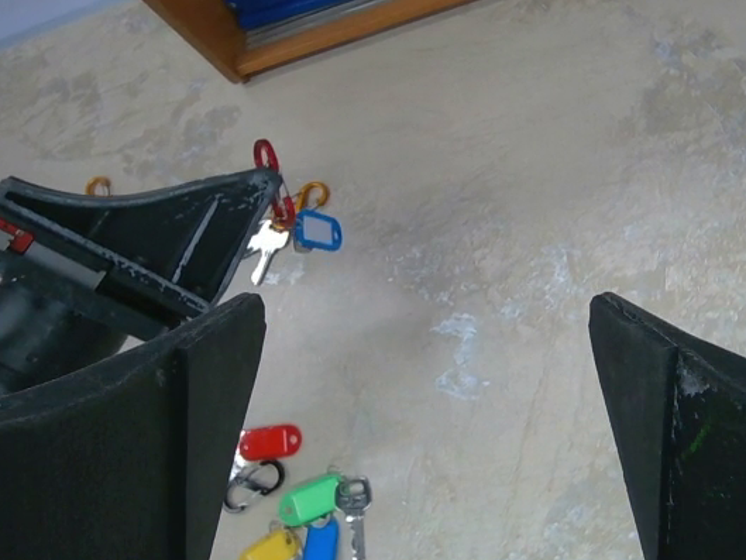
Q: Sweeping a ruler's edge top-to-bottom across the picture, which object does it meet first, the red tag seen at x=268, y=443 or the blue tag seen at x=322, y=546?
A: the red tag
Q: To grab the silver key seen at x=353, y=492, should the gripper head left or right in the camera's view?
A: left
